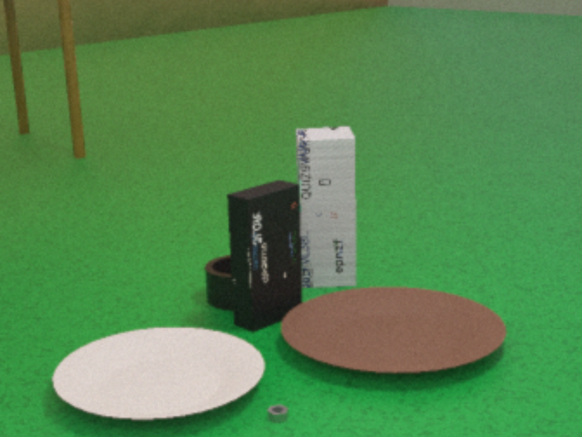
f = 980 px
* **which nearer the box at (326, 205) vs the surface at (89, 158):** The box at (326, 205).
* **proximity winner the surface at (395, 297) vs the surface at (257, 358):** The surface at (257, 358).
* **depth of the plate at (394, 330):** 121 centimeters.
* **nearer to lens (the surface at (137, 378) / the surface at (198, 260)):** The surface at (137, 378).
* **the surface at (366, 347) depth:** 116 centimeters.
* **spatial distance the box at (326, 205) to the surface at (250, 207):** 18 centimeters.
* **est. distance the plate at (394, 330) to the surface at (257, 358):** 20 centimeters.
